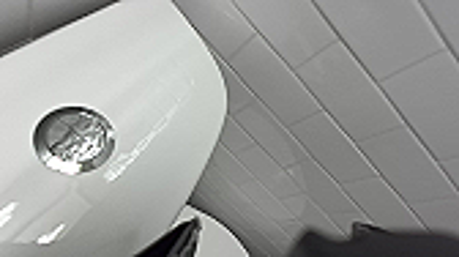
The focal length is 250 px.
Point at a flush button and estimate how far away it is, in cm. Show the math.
Pixel: (75, 138)
Endpoints: (73, 107), (73, 173)
Size in pixels = 173 - 107 = 66 px
Real size ≈ 5.8 cm
Distance from the camera = focal length * real size / size in pixels = 250 * 5.8 / 66 = 22.0 cm
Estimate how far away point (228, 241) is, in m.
0.711
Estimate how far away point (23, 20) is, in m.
0.233
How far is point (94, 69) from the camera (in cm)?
23.6
